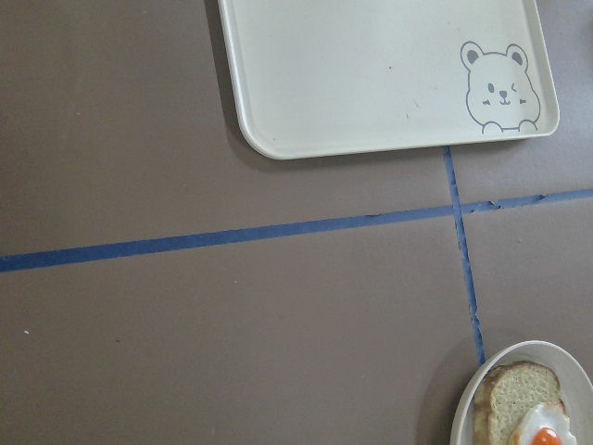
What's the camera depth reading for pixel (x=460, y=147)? 43.4 centimetres
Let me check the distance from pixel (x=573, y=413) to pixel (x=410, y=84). 37.5 centimetres
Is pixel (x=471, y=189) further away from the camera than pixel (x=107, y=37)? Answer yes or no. yes
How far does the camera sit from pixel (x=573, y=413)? 44.3 centimetres
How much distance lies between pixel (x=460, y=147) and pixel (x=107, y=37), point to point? 33.0 centimetres
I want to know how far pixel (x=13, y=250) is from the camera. 26.8 centimetres
